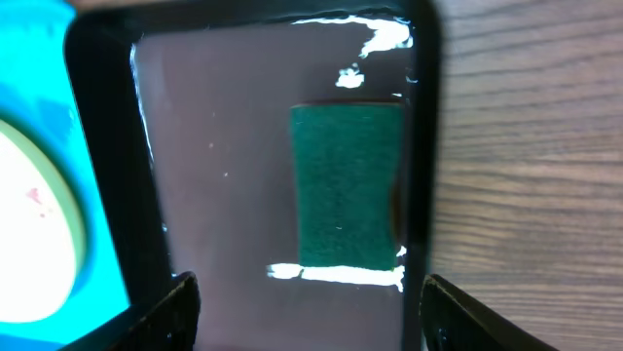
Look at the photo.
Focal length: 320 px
**Looking at this frame, should the TCP go left to align with the sponge located at (347, 135)? (yes/no)**
no

**How far forward of the tool tip is the sponge located at (347, 135), along the tool axis in mm?**
around 78 mm

